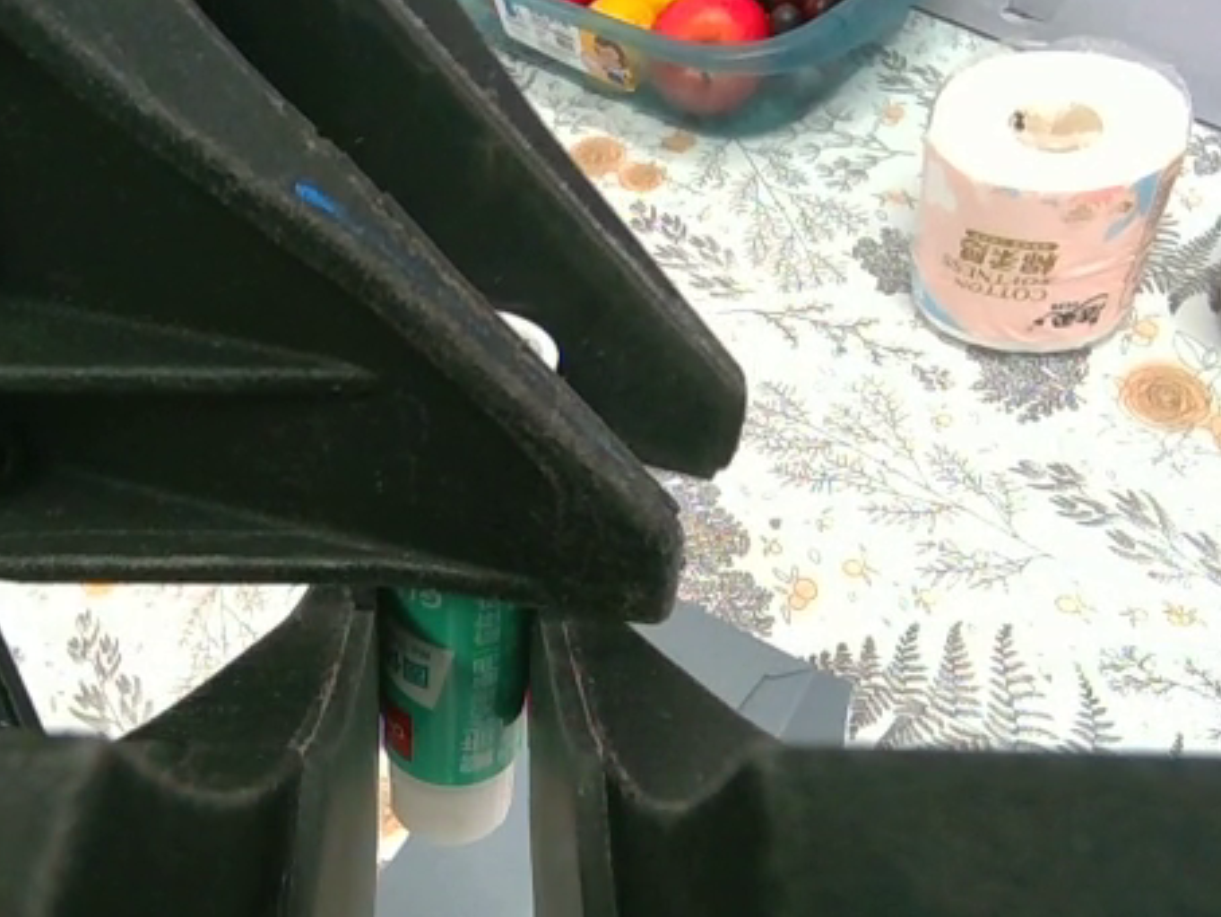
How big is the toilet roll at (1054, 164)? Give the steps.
Real size ≈ 14.5 cm
Edges: (1034, 350), (1068, 45)
Size in the image = sqrt((1068 - 1034)^2 + (350 - 45)^2) = 307 px
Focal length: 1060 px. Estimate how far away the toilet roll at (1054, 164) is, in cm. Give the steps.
Distance = focal length * real size / size in the image = 1060 * 14.5 / 307 = 50.1 cm
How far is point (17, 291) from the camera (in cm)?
10.3
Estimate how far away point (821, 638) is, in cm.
46.6
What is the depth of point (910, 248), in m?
0.591
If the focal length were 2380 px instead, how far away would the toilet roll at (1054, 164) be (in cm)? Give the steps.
Distance = focal length * real size / size in the image = 2380 * 14.5 / 307 = 112.4 cm
